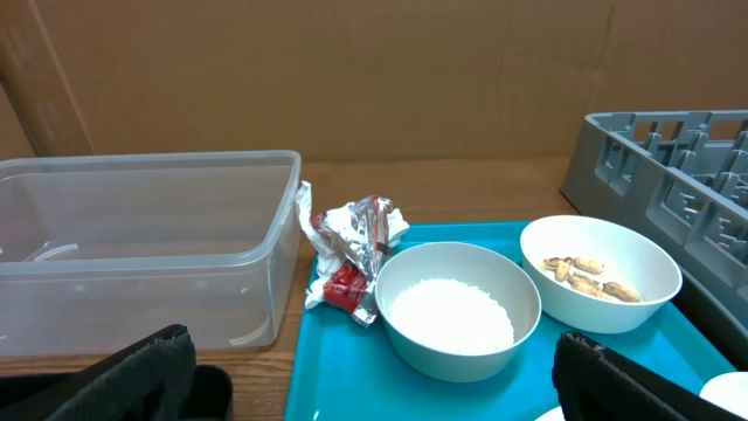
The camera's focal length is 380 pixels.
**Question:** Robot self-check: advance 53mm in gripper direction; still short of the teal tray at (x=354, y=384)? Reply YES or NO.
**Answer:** YES

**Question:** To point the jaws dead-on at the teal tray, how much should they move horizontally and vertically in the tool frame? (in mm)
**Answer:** left 14, down 156

